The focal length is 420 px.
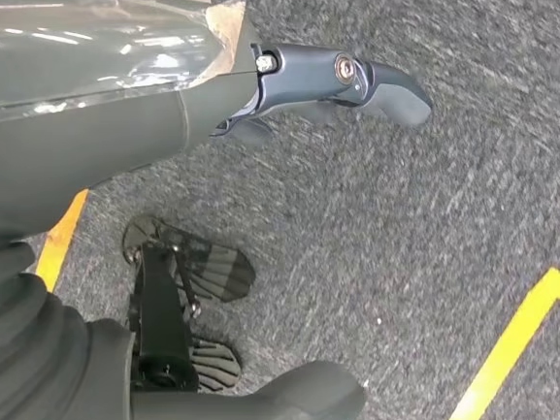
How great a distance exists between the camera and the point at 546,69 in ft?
1.118

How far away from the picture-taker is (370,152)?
39.0 centimetres

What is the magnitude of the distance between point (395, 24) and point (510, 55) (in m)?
0.105

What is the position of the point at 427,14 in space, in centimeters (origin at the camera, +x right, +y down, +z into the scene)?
(13.0, -17.3, 35.7)

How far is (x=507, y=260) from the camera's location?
14.91 inches

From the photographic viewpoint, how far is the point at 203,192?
44.2cm

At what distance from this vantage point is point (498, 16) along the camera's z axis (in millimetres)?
343

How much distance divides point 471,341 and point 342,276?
0.145 m

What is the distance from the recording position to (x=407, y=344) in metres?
0.419

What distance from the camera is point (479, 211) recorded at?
14.85 inches

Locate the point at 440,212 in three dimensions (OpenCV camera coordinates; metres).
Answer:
(0.153, 0.003, 0.386)

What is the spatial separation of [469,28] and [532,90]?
0.078 metres

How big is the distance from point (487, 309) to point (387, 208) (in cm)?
14.2

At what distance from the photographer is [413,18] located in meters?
0.361

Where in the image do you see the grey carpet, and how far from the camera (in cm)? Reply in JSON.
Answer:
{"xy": [514, 158], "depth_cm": 36.1}
